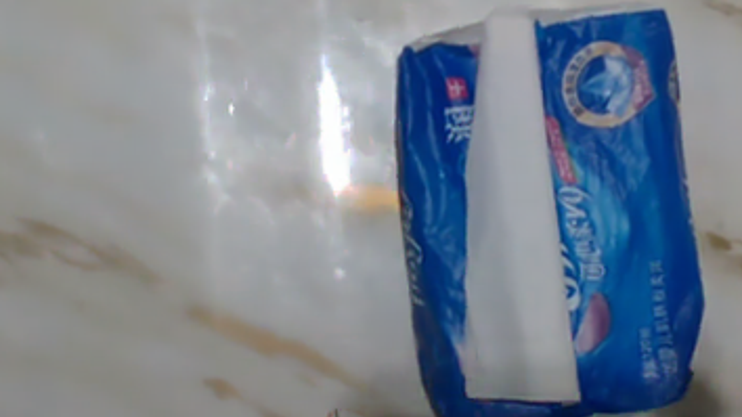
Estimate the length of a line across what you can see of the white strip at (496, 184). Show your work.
Physical size: about 12.5 cm
Opposite edges: (480, 47), (523, 398)
Apparent size = sqrt((523 - 480)^2 + (398 - 47)^2) = 354 px
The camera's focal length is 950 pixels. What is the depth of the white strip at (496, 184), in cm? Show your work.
Distance = focal length * physical size / apparent size = 950 * 12.5 / 354 = 33.5 cm
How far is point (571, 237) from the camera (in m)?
0.336
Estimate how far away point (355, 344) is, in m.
0.376
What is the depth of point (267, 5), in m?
0.374
